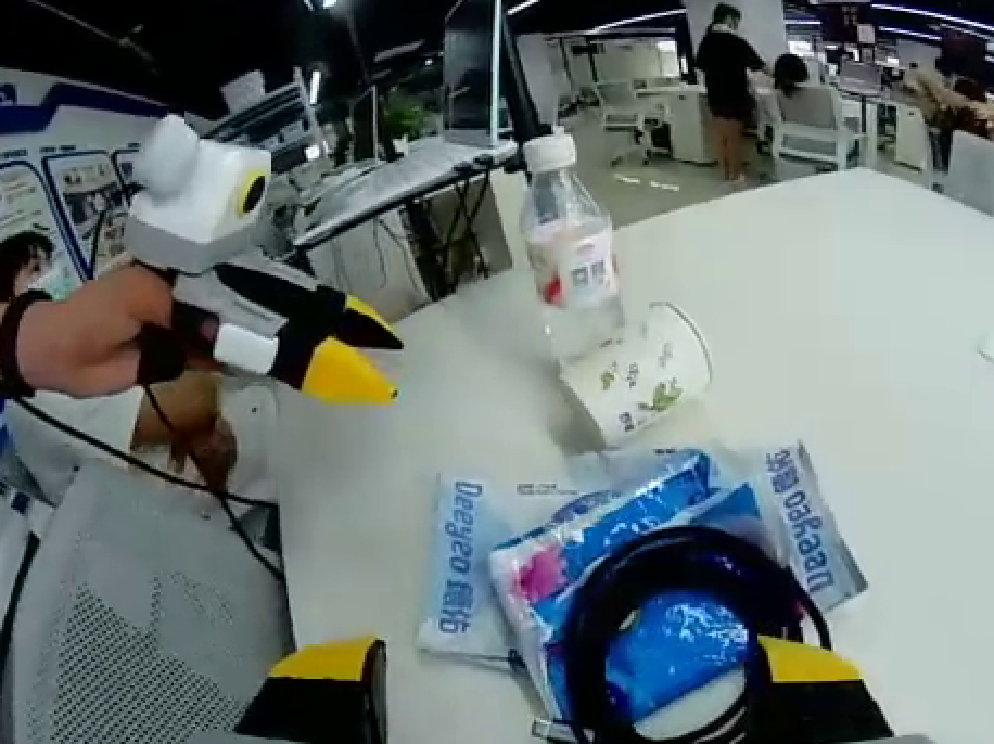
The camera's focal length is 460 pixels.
Q1. the cup seen at x=630, y=382, width
I need it in centimeters.
A1. To fit around the cup seen at x=630, y=382, the fingers should spread 5.3cm.

Q2. Distance of the cup seen at x=630, y=382 relative to the bottle seen at x=567, y=231 in centimeters?
A2. Measured in 3D, the distance from the bottle seen at x=567, y=231 to the cup seen at x=630, y=382 is 10.3cm.

